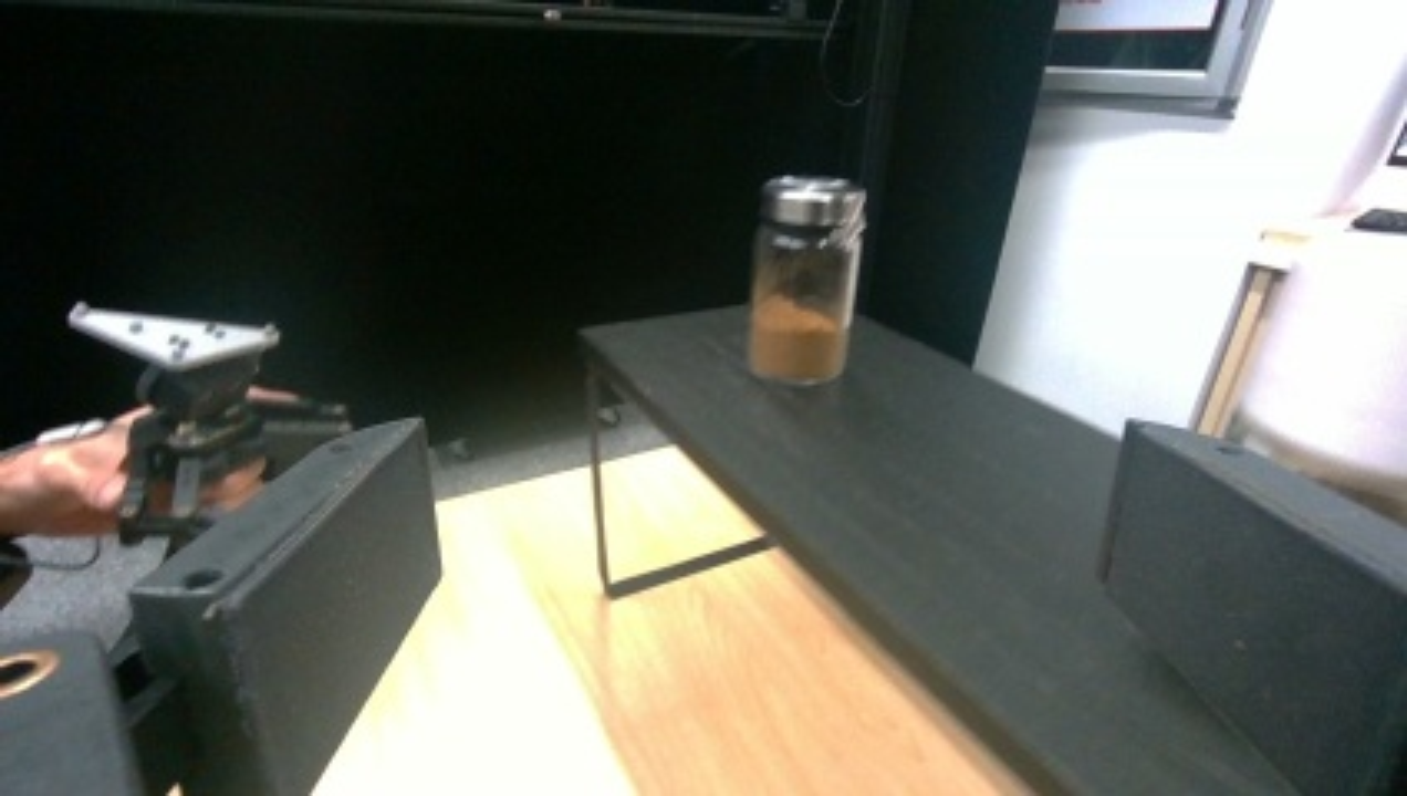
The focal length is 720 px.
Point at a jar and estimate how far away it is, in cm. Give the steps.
Location: (814, 207)
Opposite edges: (754, 275), (853, 286)
Span in pixels = √((853 − 754)² + (286 − 275)²) = 100 px
Physical span ≈ 5.3 cm
Depth = focal length × physical span / span in pixels = 720 × 5.3 / 100 = 38.2 cm
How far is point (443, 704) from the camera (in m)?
0.504
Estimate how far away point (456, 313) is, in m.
1.046
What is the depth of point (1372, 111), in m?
1.193
